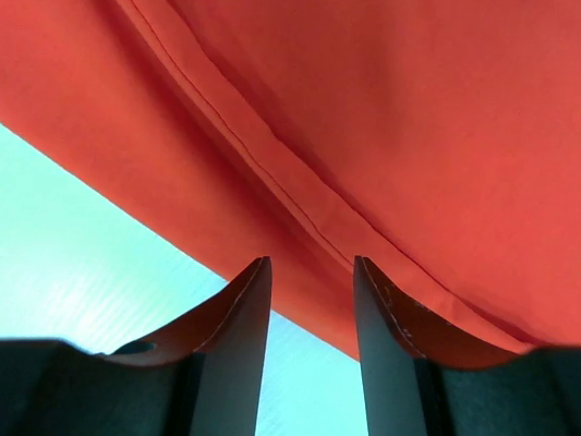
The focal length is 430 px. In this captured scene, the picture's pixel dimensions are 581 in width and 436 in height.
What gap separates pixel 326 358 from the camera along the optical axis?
9.95 inches

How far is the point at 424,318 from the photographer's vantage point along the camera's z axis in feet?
0.29

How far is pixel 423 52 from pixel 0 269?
225 millimetres

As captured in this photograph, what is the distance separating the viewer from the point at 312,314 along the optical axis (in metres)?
0.22

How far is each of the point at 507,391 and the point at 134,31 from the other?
0.603 feet

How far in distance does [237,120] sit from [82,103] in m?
0.07

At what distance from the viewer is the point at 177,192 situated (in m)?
0.20

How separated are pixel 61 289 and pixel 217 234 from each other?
8.8 cm

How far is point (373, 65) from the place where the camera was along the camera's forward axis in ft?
0.61

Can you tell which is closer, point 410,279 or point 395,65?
point 395,65

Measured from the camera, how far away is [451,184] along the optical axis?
0.649 ft

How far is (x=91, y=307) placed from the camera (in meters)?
0.23

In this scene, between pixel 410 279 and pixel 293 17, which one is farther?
pixel 410 279

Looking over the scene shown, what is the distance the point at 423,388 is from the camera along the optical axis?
67 millimetres

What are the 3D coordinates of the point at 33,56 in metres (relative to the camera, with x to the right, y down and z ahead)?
(-0.104, -0.066, 0.177)

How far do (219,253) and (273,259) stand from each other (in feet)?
0.09

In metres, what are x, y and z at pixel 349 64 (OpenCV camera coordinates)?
(0.026, -0.068, 0.185)

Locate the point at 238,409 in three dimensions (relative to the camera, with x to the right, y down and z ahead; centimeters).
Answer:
(-1.3, 5.0, 11.0)

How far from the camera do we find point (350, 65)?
0.19 meters

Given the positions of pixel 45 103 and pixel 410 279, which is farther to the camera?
pixel 410 279
